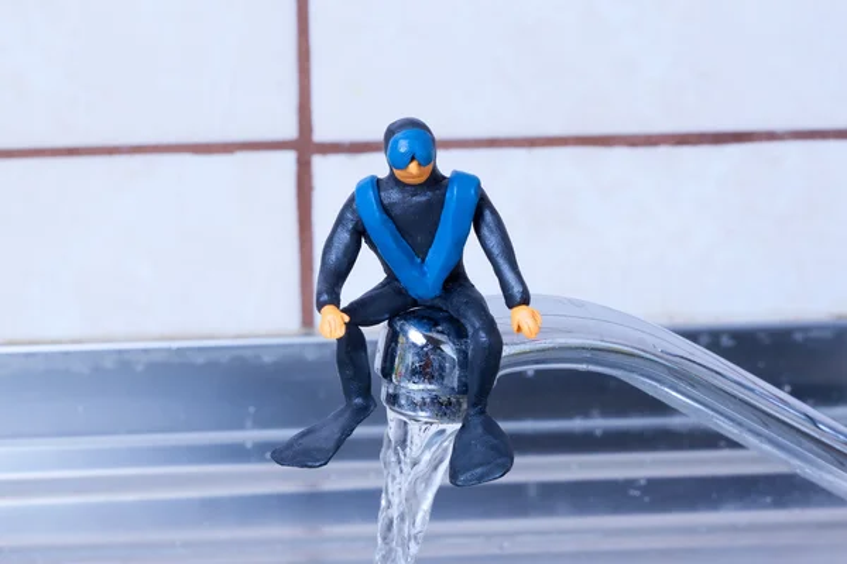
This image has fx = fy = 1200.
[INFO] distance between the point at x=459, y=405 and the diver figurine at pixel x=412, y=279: 3.7 centimetres
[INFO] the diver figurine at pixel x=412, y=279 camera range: 30.9 centimetres
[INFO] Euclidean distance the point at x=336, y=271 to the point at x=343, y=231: 1.0 centimetres
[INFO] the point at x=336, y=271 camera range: 30.2 centimetres
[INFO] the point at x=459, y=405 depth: 31.7 centimetres
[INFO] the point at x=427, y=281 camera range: 30.9 centimetres
